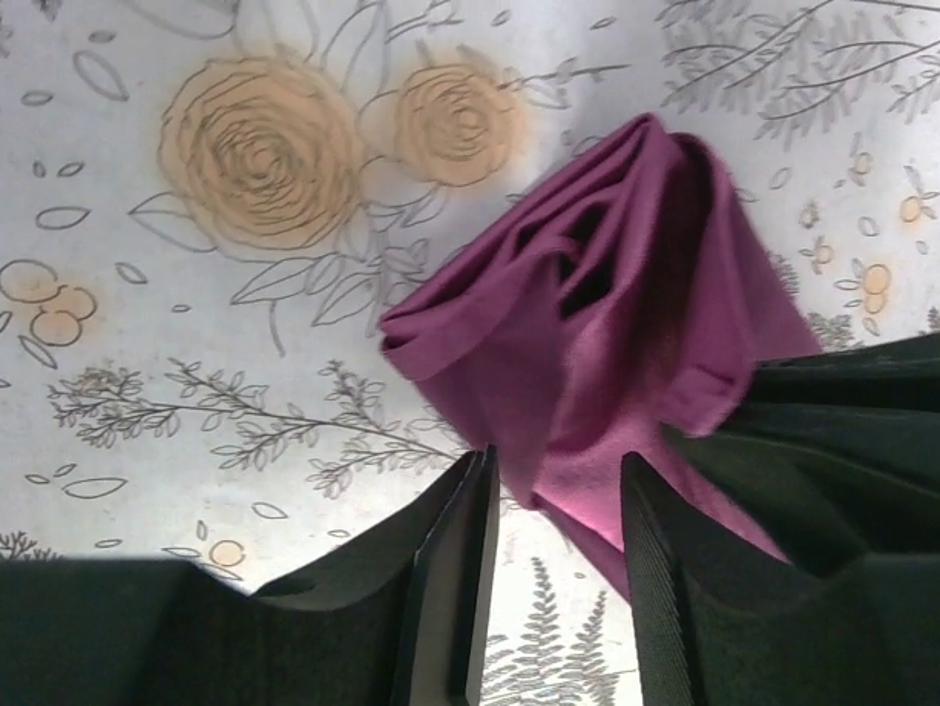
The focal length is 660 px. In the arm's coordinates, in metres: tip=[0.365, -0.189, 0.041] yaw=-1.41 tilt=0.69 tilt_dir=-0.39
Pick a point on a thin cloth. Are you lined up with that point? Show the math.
Thin cloth: at (591, 329)
Going straight down, the gripper lands at: (549, 453)
Error right in the image ≈ 0.005 m
Error up in the image ≈ 0.031 m
Image right, in the arm's axes = (cos(yaw), sin(yaw)) = (cos(-1.41), sin(-1.41)) = (0.160, -0.987)
Image up, in the arm's axes = (-sin(yaw), cos(yaw)) = (0.987, 0.160)
Move = error right * image right + error up * image up = 0.005 * (0.160, -0.987) + 0.031 * (0.987, 0.160) = (0.031, 0.000) m
New position = tip + move = (0.365, -0.189) + (0.031, 0.000) = (0.396, -0.189) m
Distance to move = sqrt(0.031^2 + 0.000^2) = 0.031 m
Lined up (within 0.02 m)? 0.031 >= 0.02, so no
